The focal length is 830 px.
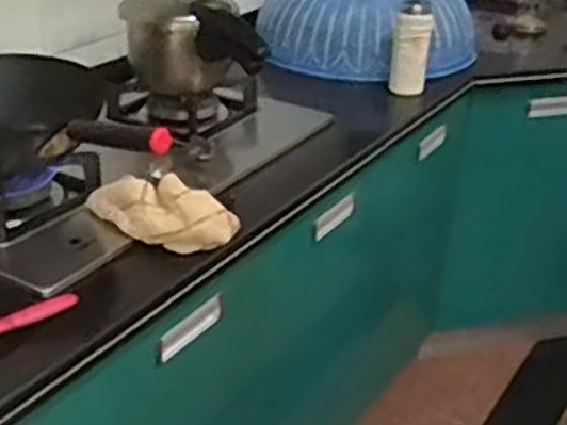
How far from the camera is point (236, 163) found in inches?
62.37

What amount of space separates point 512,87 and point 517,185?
12.90 inches

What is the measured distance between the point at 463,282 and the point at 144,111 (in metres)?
1.153

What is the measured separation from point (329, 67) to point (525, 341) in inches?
41.22

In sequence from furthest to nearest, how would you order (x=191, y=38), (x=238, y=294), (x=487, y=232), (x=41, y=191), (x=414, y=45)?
(x=487, y=232) → (x=238, y=294) → (x=414, y=45) → (x=191, y=38) → (x=41, y=191)

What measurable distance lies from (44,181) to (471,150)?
1.087 meters

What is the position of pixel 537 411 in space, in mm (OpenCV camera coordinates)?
(624, 491, 2071)

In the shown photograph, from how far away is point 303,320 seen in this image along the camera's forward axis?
2.022 metres

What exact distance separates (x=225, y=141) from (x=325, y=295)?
2.279ft

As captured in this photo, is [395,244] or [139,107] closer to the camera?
[139,107]

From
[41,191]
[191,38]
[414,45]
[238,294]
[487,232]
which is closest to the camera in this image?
[41,191]

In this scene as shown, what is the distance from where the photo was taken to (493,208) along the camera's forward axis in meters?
2.099

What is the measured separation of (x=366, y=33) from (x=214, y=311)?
2.610 feet

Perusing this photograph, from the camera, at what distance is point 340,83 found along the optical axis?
67.38 inches

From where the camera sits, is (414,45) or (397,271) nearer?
(414,45)

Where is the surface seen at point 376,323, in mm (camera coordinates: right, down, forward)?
(253, 303, 2276)

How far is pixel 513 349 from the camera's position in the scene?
7.486ft

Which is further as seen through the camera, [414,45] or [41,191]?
[414,45]

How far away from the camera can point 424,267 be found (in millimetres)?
2212

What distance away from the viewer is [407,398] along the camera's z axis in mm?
2040

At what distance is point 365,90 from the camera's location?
169.4cm

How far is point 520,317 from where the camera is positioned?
2336mm

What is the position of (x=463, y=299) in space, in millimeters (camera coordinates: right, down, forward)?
(486, 238, 2288)
